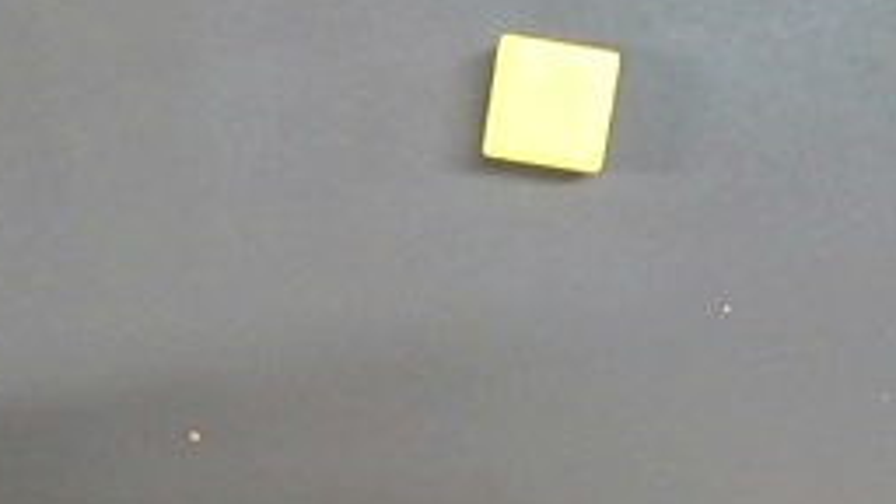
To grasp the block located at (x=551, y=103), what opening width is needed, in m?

0.050

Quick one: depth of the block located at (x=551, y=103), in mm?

540

